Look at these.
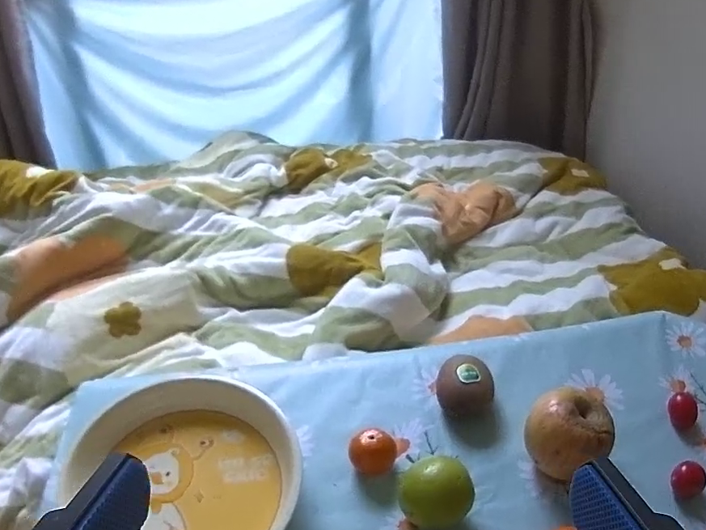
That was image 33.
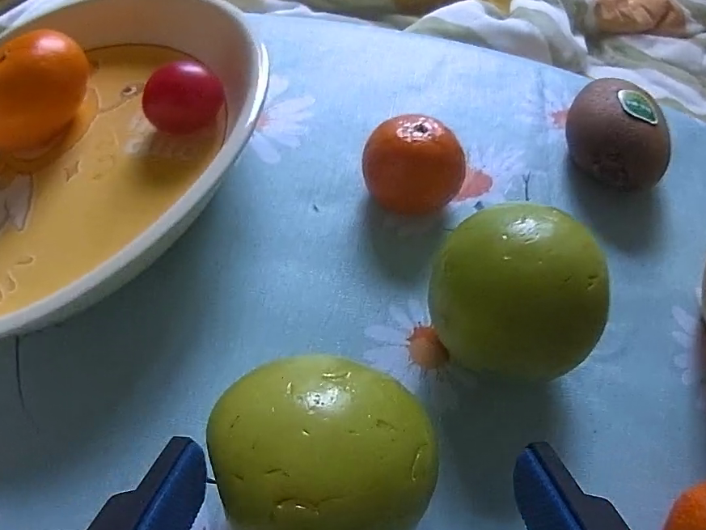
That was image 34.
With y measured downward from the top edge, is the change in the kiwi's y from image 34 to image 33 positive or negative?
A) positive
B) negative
A

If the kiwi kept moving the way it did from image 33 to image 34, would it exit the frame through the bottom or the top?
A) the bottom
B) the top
B

